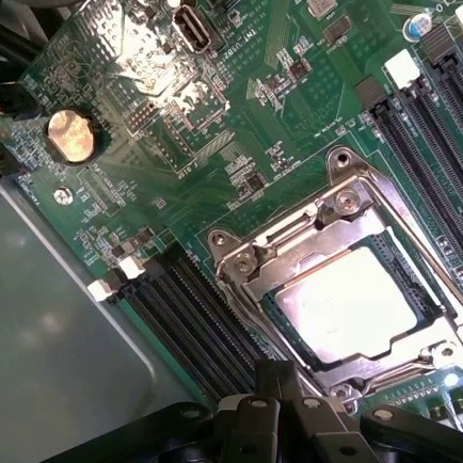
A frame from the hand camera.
Turned upside down by a half turn, would the image show the silvery cpu cover @ [320, 234] in its left half?
Answer:
Yes
Hooking the coin battery @ [72, 133] and towing it leftward across the picture would take it which way, away from the centre or toward the centre?
Answer:
Away from the centre
Does the coin battery @ [72, 133] lie within pixel columns width / 2 to width?
Answer:
No
